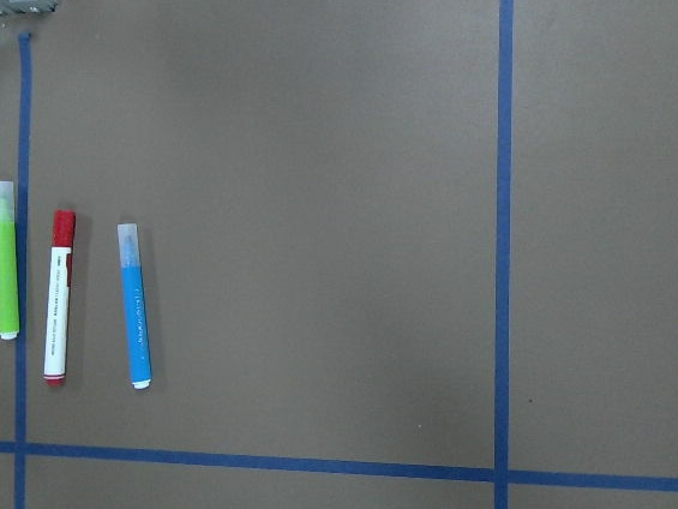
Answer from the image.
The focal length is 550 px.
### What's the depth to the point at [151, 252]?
It's about 45.6 cm away.

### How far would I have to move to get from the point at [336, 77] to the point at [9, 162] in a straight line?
Best guess: 29.2 cm.

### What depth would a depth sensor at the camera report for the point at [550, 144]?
Looks like 42.2 cm.

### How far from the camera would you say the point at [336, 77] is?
The depth is 43.9 cm.

